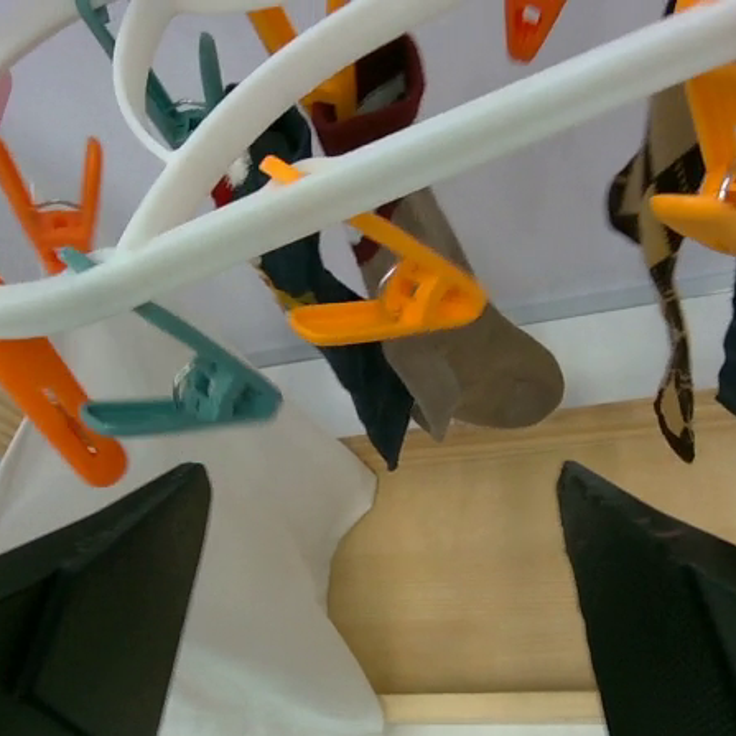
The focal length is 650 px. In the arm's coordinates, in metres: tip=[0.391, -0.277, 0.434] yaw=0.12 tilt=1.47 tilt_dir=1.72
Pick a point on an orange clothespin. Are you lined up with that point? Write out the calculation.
Orange clothespin: pixel (28, 366)
Going straight down, the gripper lands at: (526, 709)
Error right in the picture ≈ -0.079 m
Error up in the picture ≈ 0.026 m
Picture right, in the arm's axes = (cos(yaw), sin(yaw)) = (cos(0.12), sin(0.12)) = (0.993, 0.120)
Picture up, in the arm's axes = (-sin(yaw), cos(yaw)) = (-0.120, 0.993)
Move = error right × picture right + error up × picture up = -0.079 × (0.993, 0.120) + 0.026 × (-0.120, 0.993) = (-0.082, 0.016) m
Target = tip + move = (0.391, -0.277) + (-0.082, 0.016) = (0.309, -0.261) m
Distance to move = √((-0.082)² + 0.016²) = 0.084 m
Lined up (within 0.02 m)? 0.084 ≥ 0.02, so no
